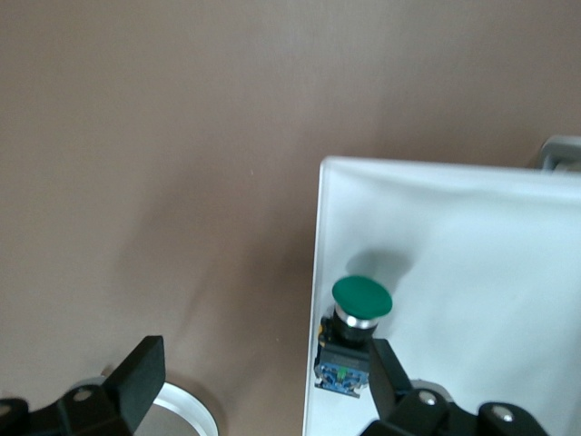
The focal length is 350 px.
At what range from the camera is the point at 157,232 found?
341 mm

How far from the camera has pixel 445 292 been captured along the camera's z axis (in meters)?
0.25

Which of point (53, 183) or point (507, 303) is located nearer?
point (507, 303)

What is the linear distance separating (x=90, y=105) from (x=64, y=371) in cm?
32.5

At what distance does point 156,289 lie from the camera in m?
0.36

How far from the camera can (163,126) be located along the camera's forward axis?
0.997 ft

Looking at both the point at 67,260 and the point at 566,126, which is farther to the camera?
the point at 67,260

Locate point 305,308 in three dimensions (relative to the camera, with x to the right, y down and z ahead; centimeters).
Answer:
(1.3, 8.8, 34.9)

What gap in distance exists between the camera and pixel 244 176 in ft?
1.02

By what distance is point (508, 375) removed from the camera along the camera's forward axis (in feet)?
0.86

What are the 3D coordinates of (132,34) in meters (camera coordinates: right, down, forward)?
(-0.129, -0.149, 0.281)

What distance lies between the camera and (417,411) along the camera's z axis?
98mm

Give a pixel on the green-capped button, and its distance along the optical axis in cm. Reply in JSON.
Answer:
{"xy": [360, 299], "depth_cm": 21.9}

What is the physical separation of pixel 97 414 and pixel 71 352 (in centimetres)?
39.1

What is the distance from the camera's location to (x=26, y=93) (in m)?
0.31

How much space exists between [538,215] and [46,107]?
0.40m

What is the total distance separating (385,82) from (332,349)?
199 mm

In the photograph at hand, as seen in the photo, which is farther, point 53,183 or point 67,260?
point 67,260
